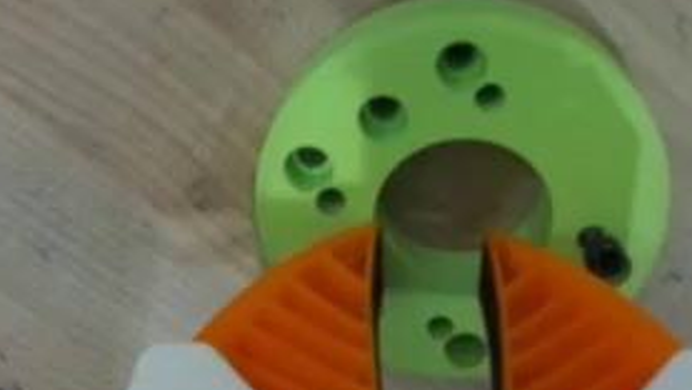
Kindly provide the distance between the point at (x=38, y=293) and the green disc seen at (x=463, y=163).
110 mm
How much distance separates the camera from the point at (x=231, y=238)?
222 mm
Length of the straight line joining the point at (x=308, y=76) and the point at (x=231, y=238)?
53 mm
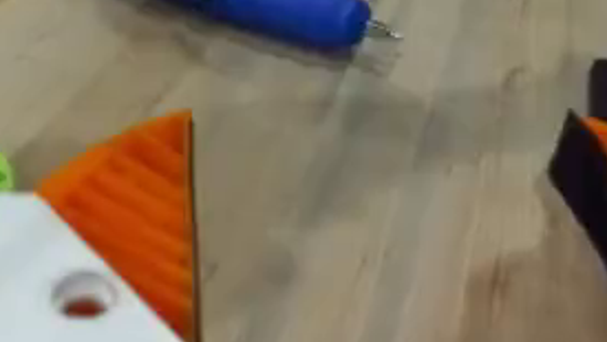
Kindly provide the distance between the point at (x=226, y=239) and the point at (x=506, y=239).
147 mm
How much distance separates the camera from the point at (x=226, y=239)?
388 mm
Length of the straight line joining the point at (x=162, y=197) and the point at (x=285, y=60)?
391 mm
